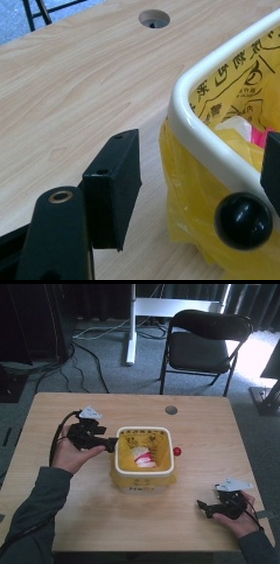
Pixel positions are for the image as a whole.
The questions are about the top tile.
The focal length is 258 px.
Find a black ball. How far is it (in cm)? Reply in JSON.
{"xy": [244, 220], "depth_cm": 9.0}
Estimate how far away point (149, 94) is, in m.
0.324
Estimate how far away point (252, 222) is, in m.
0.089
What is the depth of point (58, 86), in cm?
31.7
